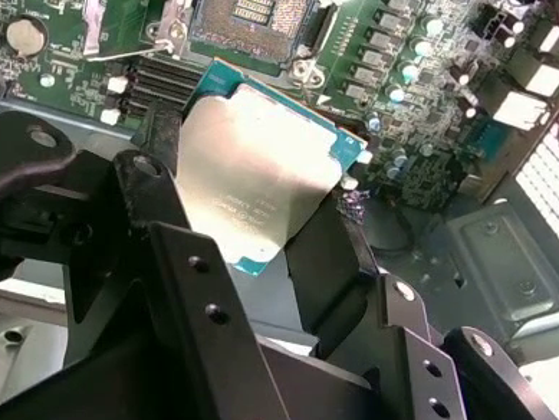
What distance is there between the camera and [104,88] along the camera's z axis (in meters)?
0.317

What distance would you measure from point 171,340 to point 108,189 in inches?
1.68

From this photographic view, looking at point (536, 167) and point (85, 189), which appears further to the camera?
point (536, 167)

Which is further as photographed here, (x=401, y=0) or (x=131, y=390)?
(x=401, y=0)

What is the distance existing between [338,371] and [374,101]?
26.2 centimetres

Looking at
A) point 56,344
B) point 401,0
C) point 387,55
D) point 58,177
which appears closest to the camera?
point 58,177

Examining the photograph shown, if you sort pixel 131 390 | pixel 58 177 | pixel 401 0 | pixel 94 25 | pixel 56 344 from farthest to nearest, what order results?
pixel 56 344 > pixel 401 0 > pixel 94 25 > pixel 58 177 > pixel 131 390

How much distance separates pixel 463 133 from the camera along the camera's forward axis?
354 millimetres

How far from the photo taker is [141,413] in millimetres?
68

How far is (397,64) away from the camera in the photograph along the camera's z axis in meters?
0.324

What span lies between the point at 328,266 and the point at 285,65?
0.201 meters

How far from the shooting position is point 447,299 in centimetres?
30.5

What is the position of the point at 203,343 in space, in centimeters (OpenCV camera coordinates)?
(-1.0, 1.7, 7.2)

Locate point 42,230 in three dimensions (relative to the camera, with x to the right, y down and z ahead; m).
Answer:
(-0.043, 0.004, 0.099)

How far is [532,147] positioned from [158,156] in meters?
0.260

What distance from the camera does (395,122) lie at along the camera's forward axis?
346 millimetres

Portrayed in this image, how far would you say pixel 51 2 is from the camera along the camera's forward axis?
286 millimetres

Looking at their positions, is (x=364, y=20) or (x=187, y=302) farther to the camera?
(x=364, y=20)

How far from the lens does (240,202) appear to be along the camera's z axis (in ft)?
0.483

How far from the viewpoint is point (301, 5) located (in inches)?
11.76

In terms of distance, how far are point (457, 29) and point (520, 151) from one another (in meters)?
0.076

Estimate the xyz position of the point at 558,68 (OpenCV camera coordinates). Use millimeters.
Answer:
(140, -72, 306)
